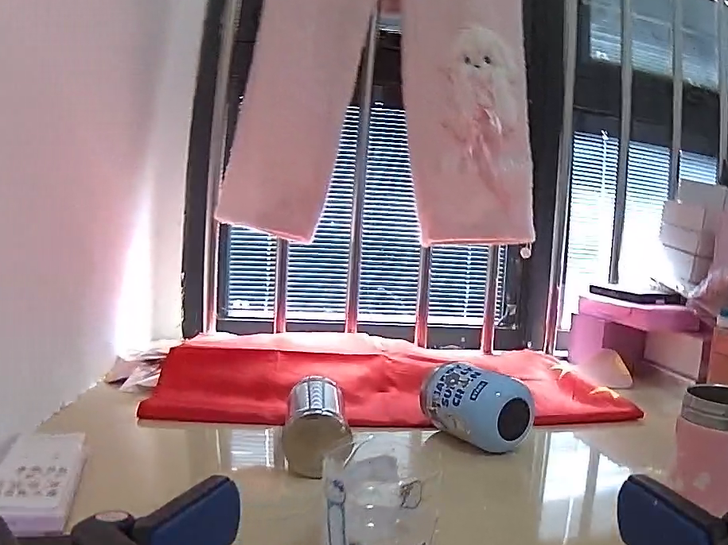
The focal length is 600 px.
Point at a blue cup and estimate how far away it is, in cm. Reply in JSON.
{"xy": [475, 408], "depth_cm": 60.4}
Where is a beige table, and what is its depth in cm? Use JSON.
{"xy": [553, 519], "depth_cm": 46.8}
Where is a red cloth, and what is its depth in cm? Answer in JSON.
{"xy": [386, 384], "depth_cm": 82.3}
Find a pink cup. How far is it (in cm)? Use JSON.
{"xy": [726, 458], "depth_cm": 39.0}
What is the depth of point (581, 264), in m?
1.237
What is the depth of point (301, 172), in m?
0.935
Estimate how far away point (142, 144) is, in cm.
93.4
